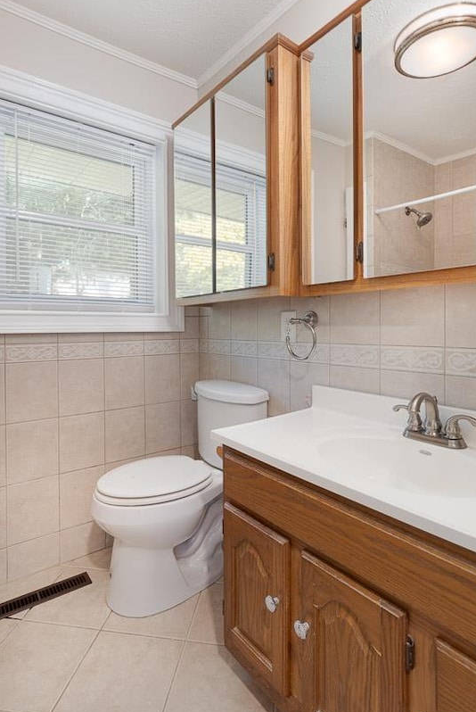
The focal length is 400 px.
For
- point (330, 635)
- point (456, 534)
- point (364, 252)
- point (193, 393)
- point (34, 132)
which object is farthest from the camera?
point (193, 393)

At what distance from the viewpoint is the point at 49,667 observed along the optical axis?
1383 mm

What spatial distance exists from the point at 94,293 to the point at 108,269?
0.14 m

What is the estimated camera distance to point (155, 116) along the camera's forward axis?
2.04 meters

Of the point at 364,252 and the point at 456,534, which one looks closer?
the point at 456,534

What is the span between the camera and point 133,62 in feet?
6.35

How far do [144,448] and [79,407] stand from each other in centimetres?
43

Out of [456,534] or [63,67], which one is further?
[63,67]

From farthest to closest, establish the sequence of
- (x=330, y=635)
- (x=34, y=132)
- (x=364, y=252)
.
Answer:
(x=34, y=132) > (x=364, y=252) > (x=330, y=635)

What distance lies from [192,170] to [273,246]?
0.75 m

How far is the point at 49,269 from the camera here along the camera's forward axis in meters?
1.81

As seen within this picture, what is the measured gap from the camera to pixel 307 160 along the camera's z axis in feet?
4.59

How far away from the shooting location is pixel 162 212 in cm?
212

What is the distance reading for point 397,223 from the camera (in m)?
1.18

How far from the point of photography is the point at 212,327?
2.19 m

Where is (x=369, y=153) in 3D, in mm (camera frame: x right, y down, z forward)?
(412, -636, 1224)

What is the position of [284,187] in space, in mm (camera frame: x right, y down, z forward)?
(169, -609, 1407)

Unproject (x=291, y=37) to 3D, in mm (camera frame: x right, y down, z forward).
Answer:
(226, -1354, 1617)

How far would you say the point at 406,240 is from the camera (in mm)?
1157

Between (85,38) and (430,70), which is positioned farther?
(85,38)

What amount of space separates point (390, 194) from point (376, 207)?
53 mm

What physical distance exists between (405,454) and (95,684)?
3.97 ft

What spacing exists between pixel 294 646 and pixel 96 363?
140cm
